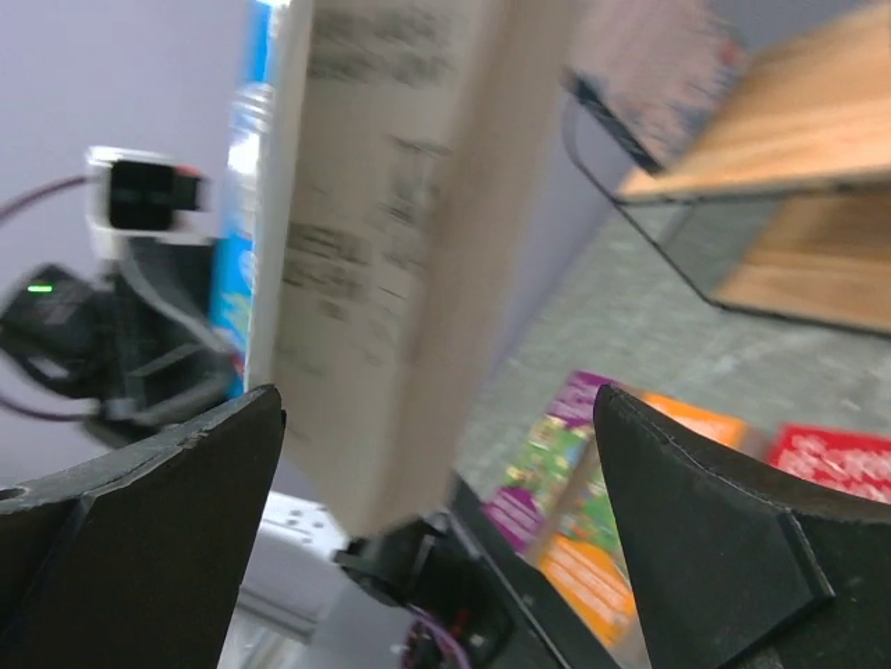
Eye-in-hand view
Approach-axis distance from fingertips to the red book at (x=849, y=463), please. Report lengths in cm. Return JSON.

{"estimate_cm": 7.7}

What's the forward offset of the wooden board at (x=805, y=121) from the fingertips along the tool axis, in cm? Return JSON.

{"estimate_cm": 24.0}

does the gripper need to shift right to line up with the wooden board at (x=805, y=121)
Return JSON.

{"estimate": true}

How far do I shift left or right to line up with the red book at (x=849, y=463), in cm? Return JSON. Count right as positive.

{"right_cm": 25.6}

